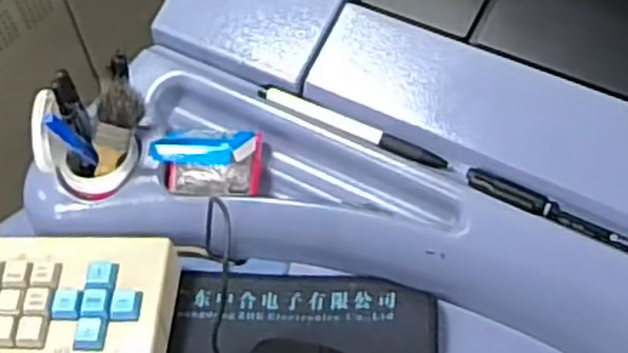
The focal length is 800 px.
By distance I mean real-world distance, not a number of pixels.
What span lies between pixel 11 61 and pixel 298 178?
2.130ft

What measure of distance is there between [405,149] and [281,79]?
0.099 metres

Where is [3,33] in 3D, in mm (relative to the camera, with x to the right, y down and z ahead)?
(-390, -179, 1009)

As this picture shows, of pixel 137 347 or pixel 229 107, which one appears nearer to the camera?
pixel 137 347

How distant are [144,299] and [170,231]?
52mm

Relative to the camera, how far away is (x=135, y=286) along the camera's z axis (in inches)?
19.59

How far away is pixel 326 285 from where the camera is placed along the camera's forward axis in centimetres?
52.1

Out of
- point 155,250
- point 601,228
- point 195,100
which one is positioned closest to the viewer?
point 601,228

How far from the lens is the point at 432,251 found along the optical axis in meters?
0.490

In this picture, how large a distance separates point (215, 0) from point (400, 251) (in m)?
0.223

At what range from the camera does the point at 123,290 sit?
1.619 ft

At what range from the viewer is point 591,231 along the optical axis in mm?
458

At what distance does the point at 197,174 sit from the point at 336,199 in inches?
3.79

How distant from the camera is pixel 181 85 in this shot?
1.844 feet

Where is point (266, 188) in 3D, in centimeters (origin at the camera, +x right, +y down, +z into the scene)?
(-3.2, 0.8, 53.4)

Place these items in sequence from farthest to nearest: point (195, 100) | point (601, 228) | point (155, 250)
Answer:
1. point (195, 100)
2. point (155, 250)
3. point (601, 228)

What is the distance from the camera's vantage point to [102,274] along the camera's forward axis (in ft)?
1.642

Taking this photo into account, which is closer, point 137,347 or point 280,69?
point 137,347

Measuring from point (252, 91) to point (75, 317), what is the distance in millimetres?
187

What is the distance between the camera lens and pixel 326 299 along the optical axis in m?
0.515

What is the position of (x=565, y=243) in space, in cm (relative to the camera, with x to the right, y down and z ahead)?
(14.4, 3.8, 46.2)

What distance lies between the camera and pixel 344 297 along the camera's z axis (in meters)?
0.513
